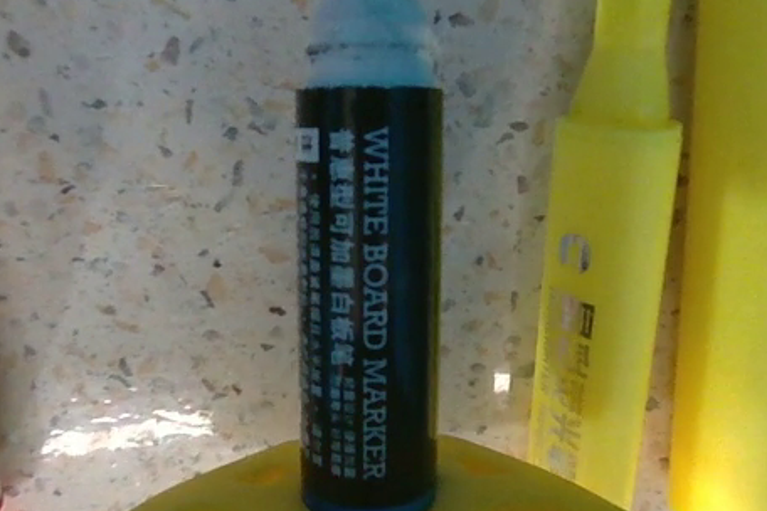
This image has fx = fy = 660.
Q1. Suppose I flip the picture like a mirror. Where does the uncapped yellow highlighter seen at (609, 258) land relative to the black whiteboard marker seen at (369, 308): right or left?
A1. left

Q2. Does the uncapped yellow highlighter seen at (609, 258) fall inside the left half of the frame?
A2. no

